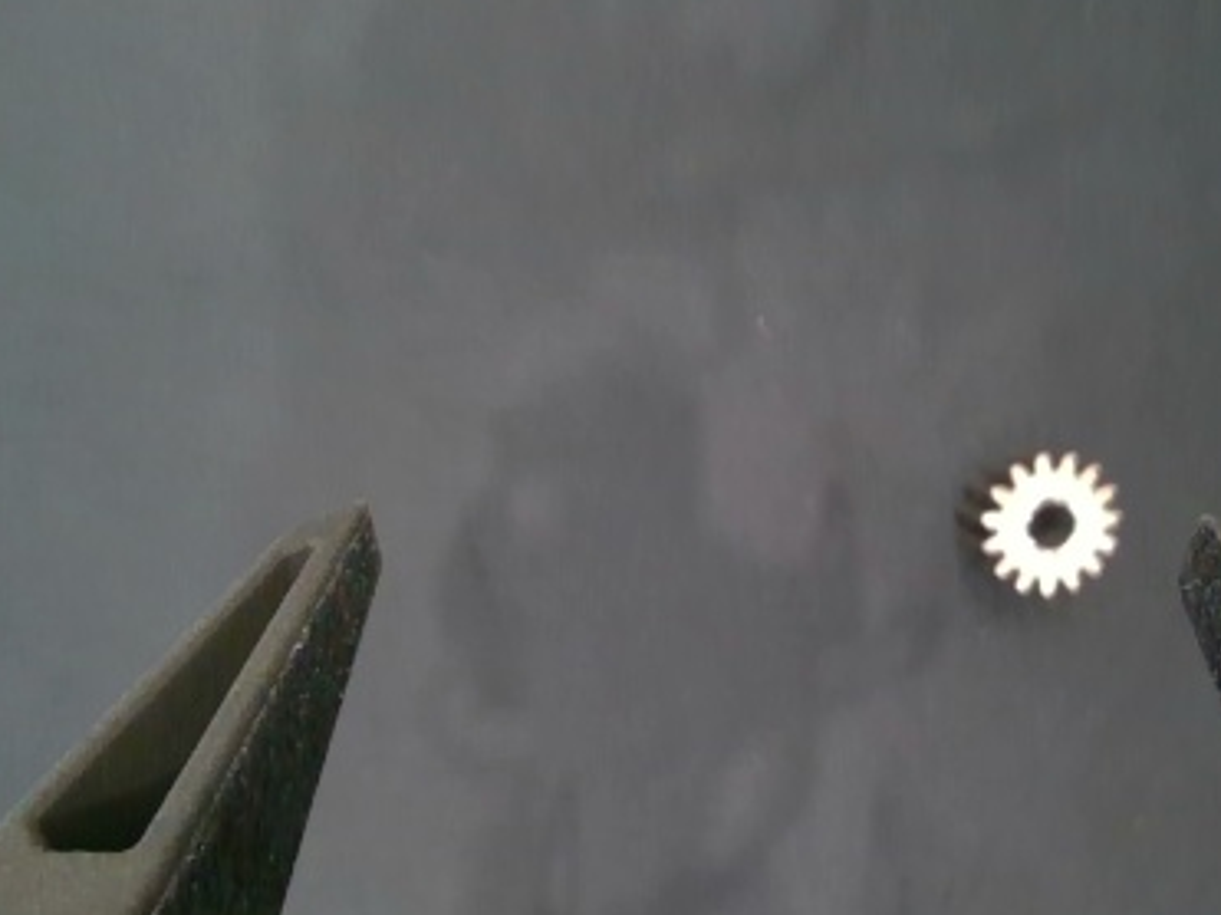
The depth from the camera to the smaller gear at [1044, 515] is 32.3 cm.
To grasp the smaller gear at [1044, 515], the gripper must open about 4.1 cm.
